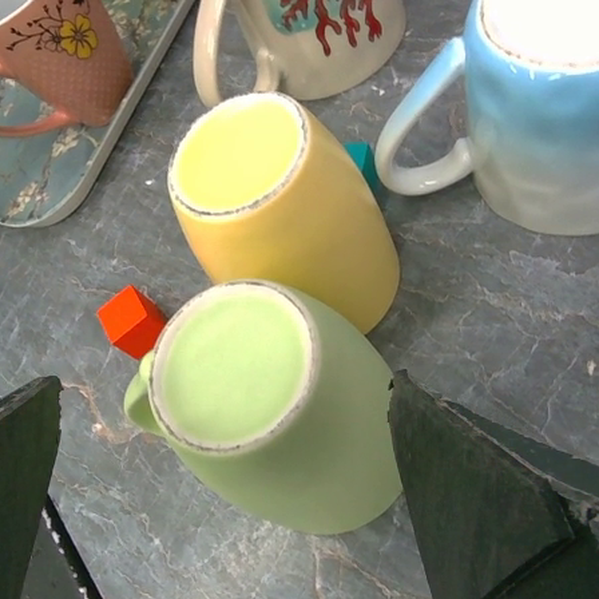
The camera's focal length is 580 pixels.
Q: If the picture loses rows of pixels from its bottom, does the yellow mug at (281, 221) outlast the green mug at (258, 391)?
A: Yes
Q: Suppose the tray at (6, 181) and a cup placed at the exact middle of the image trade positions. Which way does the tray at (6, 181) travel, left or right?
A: Right
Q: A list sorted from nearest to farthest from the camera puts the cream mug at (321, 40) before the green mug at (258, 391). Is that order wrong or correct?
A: Wrong
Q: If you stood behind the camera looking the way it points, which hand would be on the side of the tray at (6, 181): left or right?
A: Left
